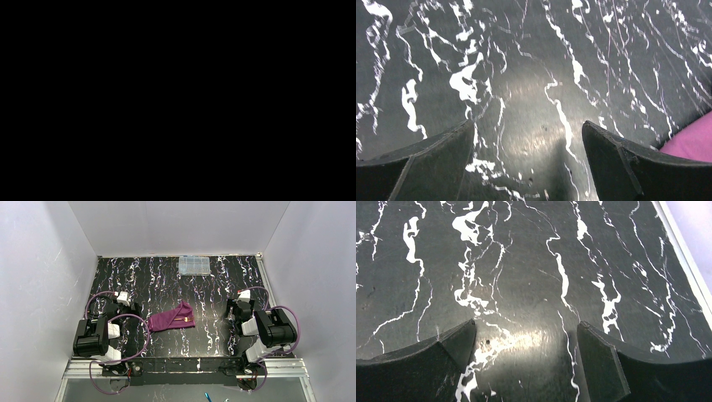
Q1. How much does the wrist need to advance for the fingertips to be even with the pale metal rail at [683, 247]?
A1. 115 millimeters.

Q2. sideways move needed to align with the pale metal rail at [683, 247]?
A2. Looks like 198 millimeters right.

